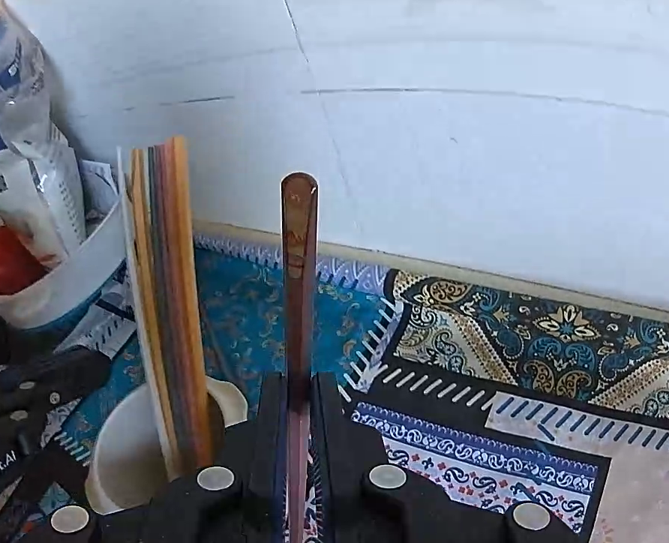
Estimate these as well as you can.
Weighing point [475, 340] against point [586, 10] for camera distance, the nearer is point [586, 10].
Weighing point [499, 288] against point [426, 16] for camera distance, the nearer is point [426, 16].
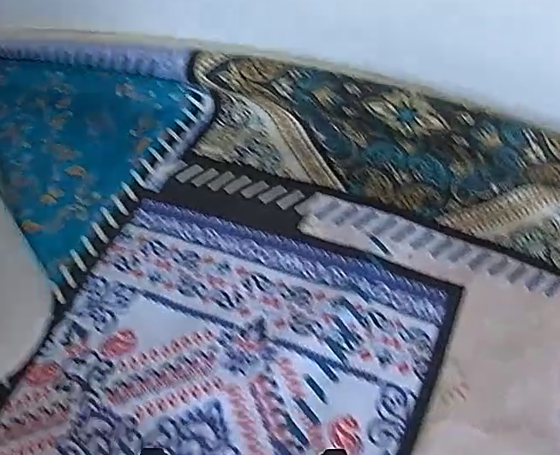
Weighing point [415, 362] against point [439, 185] for camera distance, the nearer is point [415, 362].
Weighing point [206, 1] against point [440, 280] for camera distance, the nearer is point [440, 280].
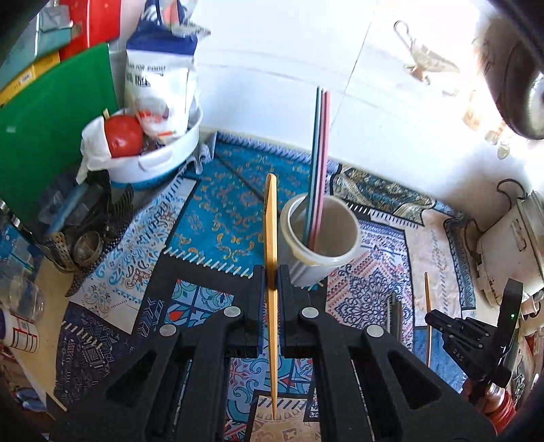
Weighing point [245, 299] against point [340, 56] for camera distance, the nearer is point [245, 299].
Weighing point [281, 106] against point [250, 51] for camera distance, the nearer is point [250, 51].
